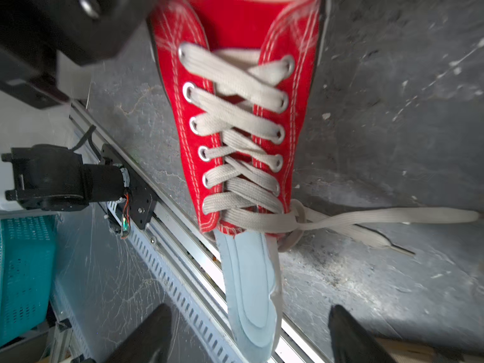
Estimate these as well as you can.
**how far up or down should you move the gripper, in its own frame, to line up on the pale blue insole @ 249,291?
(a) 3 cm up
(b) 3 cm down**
(b)

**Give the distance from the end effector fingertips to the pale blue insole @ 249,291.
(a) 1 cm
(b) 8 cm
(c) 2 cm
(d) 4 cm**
(d)

